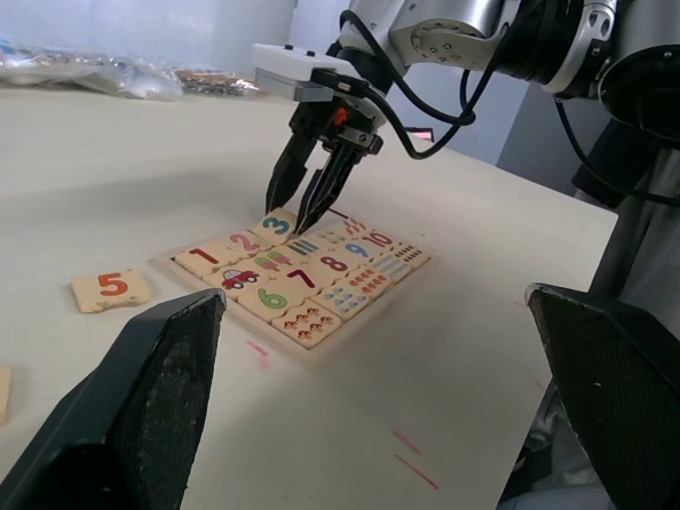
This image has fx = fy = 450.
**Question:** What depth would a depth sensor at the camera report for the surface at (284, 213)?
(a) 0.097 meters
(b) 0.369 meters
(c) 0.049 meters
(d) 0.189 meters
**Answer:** b

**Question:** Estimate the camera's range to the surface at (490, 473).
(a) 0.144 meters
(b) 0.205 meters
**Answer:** b

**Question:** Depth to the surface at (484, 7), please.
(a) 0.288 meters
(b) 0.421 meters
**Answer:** a

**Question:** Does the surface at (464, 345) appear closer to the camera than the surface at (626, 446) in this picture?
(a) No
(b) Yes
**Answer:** a

